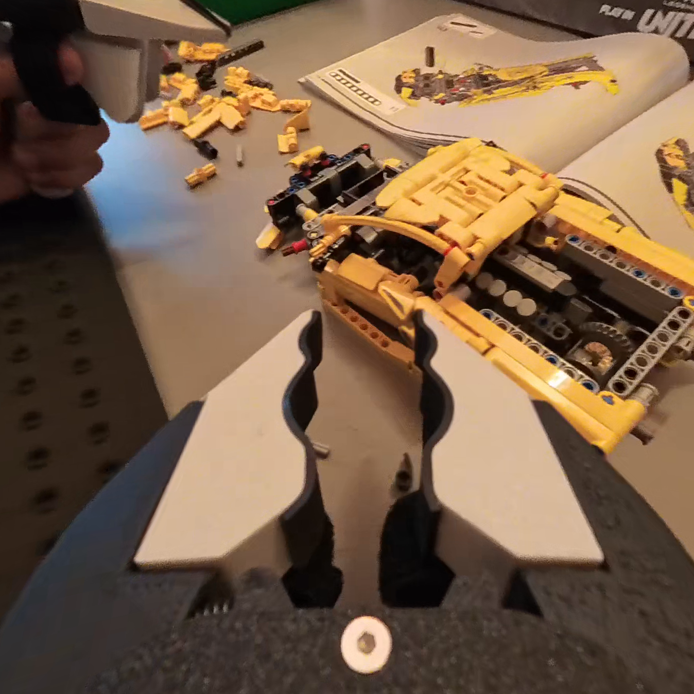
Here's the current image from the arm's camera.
Checking: how far is the spot at pixel column 460, row 455 from my camera right now? Roughly is fine.

It's about 8 centimetres away.

Checking: how far is the spot at pixel column 609, row 374 from my camera right now? Roughly is fine.

It's about 18 centimetres away.

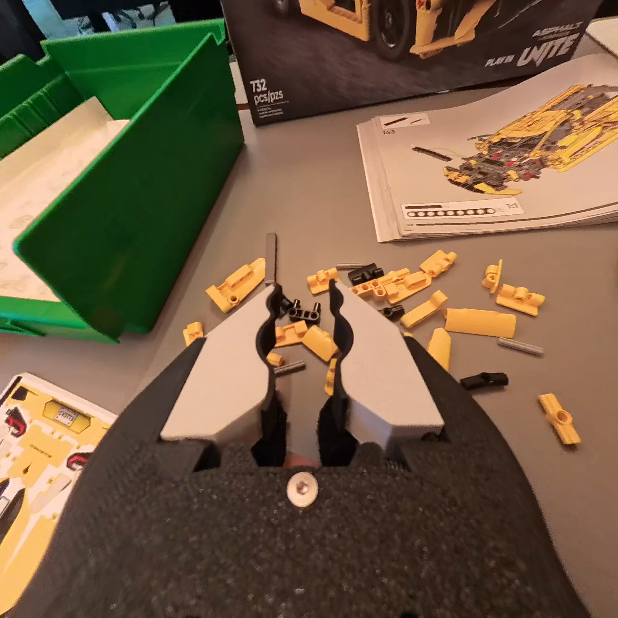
Checking: how far is the spot at pixel column 243, row 43 from my camera right now? Roughly is fine.

It's about 27 centimetres away.

Checking: how far is the spot at pixel column 47, row 577 from my camera right now? Roughly is fine.

It's about 4 centimetres away.

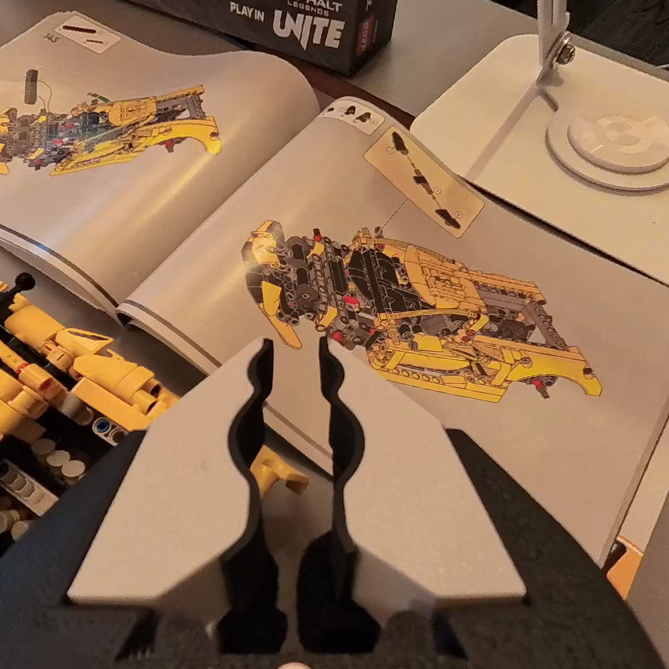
Checking: how far is the spot at pixel column 60, row 366 from my camera right now? Roughly is fine.

It's about 17 centimetres away.

Checking: how far is the spot at pixel column 248, row 161 from my camera right now? Roughly is fine.

It's about 27 centimetres away.

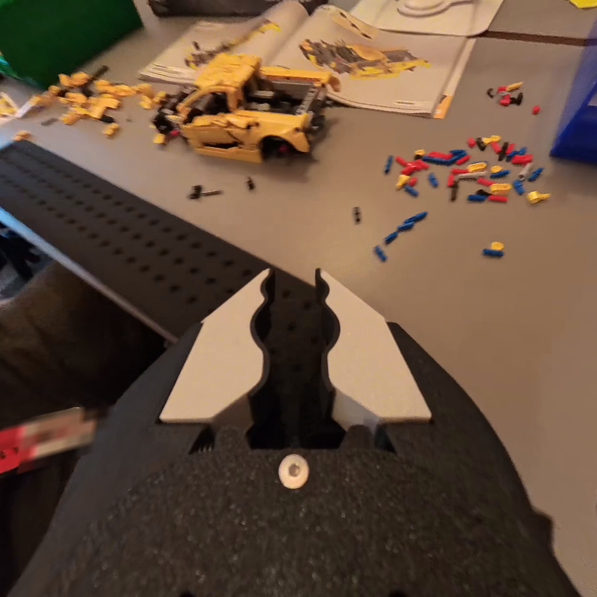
Checking: how far is the spot at pixel column 54, row 56 from my camera right now? Roughly is fine.

It's about 47 centimetres away.

Checking: how far is the spot at pixel column 497, row 160 from my camera right now? Roughly is fine.

It's about 27 centimetres away.

